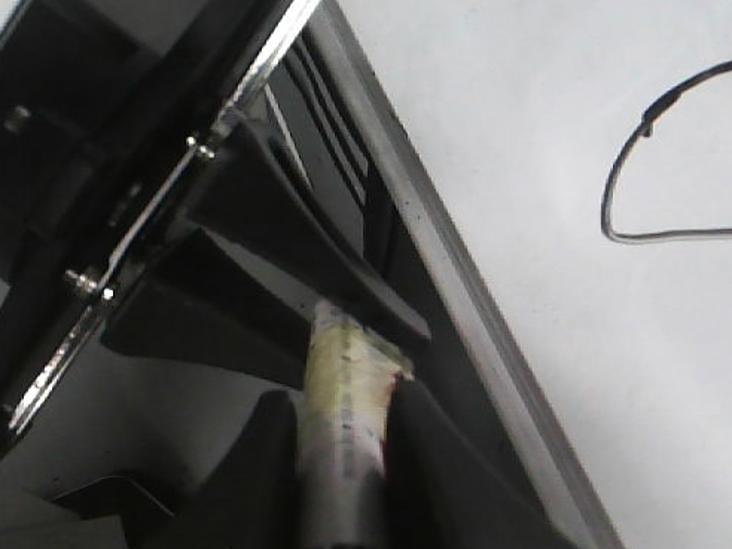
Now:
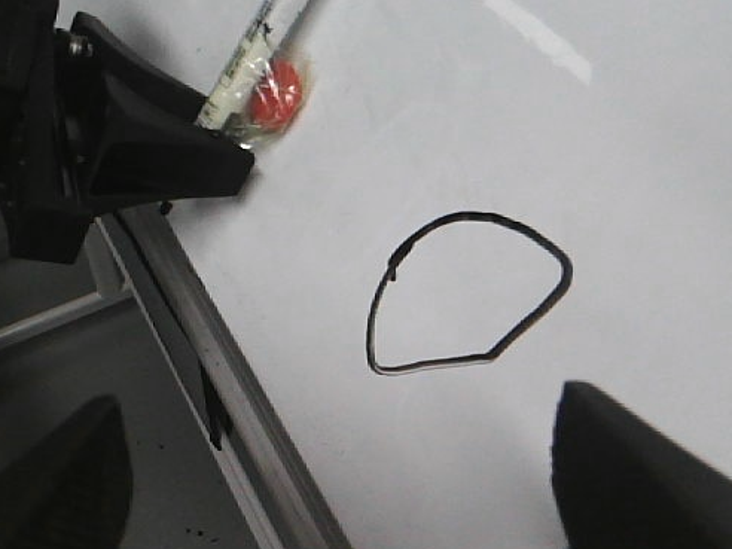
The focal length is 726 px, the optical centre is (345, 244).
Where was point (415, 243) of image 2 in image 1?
[684, 92]
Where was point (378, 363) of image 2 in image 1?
[614, 229]
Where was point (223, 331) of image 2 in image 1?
[426, 185]
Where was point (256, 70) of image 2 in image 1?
out of view
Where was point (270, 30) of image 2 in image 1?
out of view
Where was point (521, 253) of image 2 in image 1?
out of view
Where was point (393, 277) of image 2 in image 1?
[647, 132]
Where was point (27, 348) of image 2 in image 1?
hidden
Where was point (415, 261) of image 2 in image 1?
[681, 113]
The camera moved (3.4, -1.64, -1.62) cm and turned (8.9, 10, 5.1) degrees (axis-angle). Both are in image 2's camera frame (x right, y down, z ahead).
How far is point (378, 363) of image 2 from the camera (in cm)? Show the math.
Same point in image 1: (614, 229)
Lens distortion: small
Without the rotation = (614, 229) rotated by (-8.9, -10, -5.1) degrees = (481, 323)
Disparity in x = 481 - 378 = 103 px
Pixels from centre = 481 - 345 = 136 px
Depth = (focal length * move right - pixels from centre * move ahead) / disparity = (726 * 3.4 - 136 * (-1.62)) / 103 = (2468.4 - (-220.32)) / 103 = 2688.72 / 103 = 26.1 cm
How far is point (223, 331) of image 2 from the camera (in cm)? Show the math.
Same point in image 1: (426, 185)
Lens distortion: small
Without the rotation = (426, 185) rotated by (-8.9, -10, -5.1) degrees = (298, 297)
Disparity in x = 298 - 223 = 75 px
Pixels from centre = 298 - 345 = -47 px
Depth = (focal length * move right - pixels from centre * move ahead) / disparity = (726 * 3.4 - (-47) * (-1.62)) / 75 = (2468.4 - 76.14) / 75 = 2392.26 / 75 = 31.9 cm
